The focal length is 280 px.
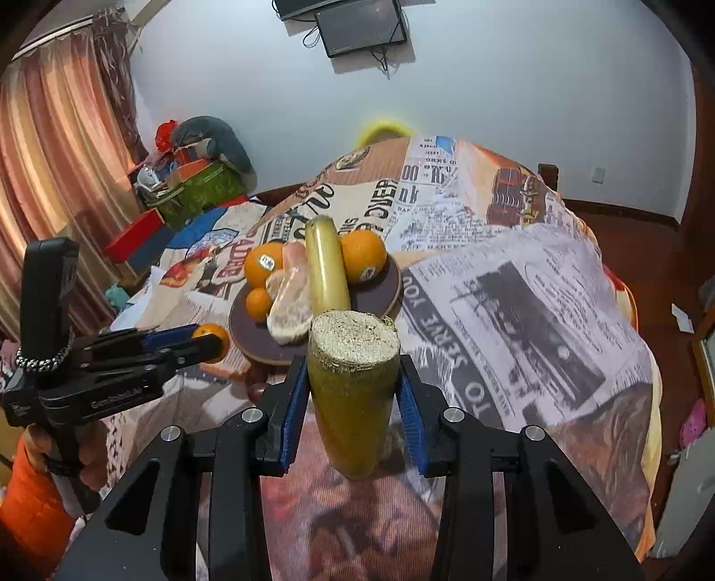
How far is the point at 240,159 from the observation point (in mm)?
1475

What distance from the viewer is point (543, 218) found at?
35.2 centimetres

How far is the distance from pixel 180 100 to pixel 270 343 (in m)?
2.05

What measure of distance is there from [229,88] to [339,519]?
1.90m

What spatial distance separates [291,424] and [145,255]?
1.22m

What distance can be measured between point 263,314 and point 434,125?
136.5cm

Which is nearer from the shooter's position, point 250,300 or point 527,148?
point 250,300

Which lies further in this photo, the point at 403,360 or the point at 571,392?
the point at 571,392

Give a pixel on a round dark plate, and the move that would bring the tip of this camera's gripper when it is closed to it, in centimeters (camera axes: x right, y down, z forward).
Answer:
(384, 286), offset (3.5, -4.7, 15.1)

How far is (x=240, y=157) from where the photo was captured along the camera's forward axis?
1.47m

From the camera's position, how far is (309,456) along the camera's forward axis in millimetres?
175

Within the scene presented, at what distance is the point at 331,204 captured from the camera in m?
0.50

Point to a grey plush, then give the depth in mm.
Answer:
[225, 140], 1362 mm

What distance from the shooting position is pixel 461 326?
229mm

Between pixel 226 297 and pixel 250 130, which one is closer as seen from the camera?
pixel 226 297

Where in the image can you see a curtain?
[54, 157]

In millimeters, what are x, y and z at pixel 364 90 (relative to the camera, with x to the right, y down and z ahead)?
(78, -1046, 1120)

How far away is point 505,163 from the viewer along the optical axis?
48.1 centimetres

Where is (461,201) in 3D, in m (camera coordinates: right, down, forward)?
(0.187, -0.159, 0.417)

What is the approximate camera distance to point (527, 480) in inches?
1.88

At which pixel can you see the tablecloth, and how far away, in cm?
(514, 313), 23.2 cm
